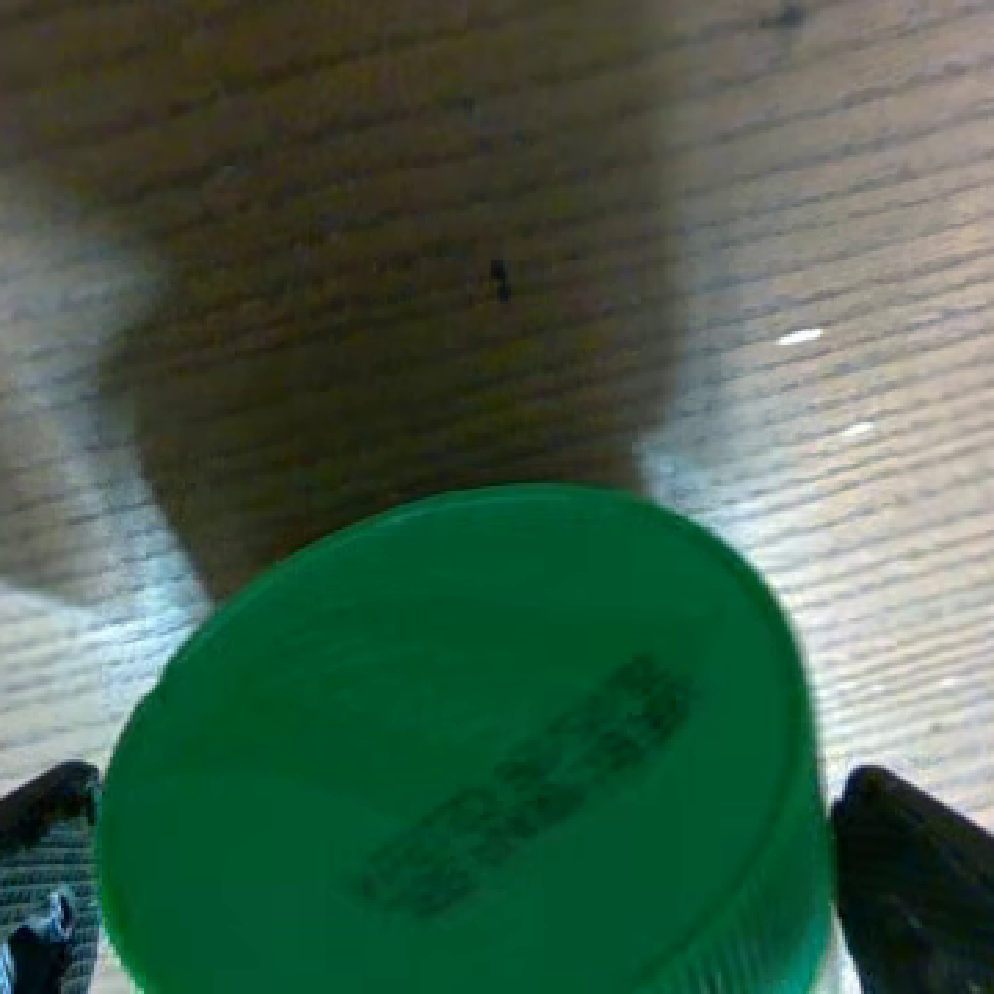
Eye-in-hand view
**Question:** In the wrist camera image, what side-to-side and up-down translation aligns the tool tip with the green cap at pixel 456,719, in meters? Roughly is fine. Digits only. Positive means left and down.
**Answer:** 0.00, -0.02

**Question:** camera to the green cap at pixel 456,719 distance pls
(in meters) Roughly is fine. Digits only.
**Answer:** 0.08

